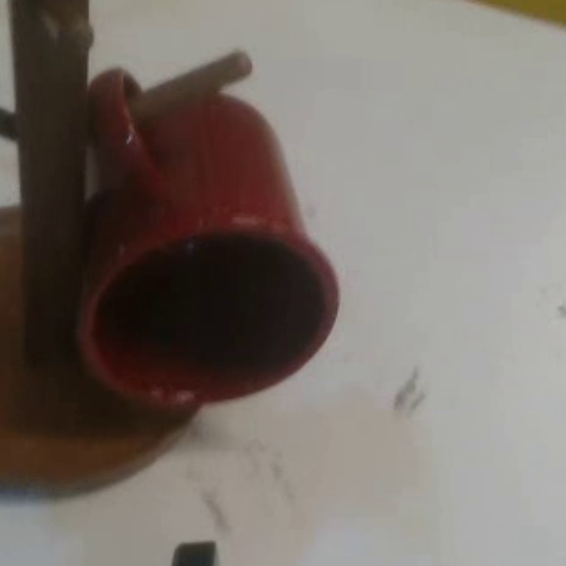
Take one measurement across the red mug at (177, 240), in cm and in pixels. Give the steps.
Actual size ≈ 8.4 cm
Edges: (88, 236), (316, 247)
Size in the image = √((316 − 88)² + (247 − 236)²) = 228 px
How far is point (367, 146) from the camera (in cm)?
60.3
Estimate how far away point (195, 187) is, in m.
0.39
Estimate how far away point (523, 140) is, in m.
0.63
